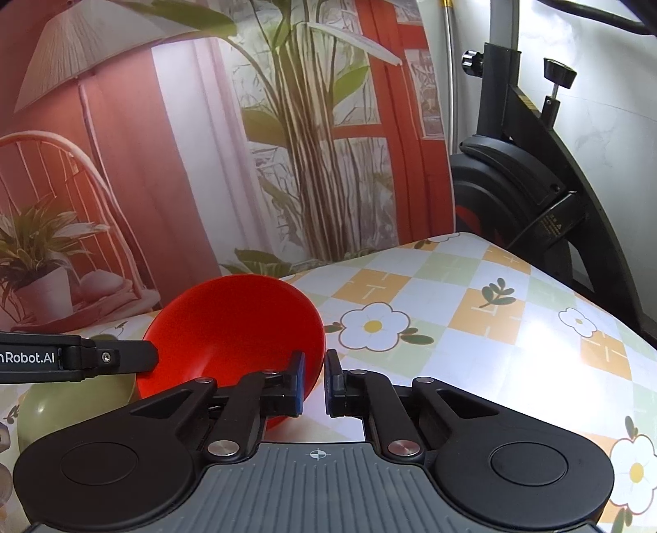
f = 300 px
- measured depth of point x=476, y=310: 8.7 in.
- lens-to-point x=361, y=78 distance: 13.6 in.
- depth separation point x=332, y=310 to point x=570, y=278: 4.2 in.
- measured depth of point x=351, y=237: 18.3 in.
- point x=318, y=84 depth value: 13.4 in.
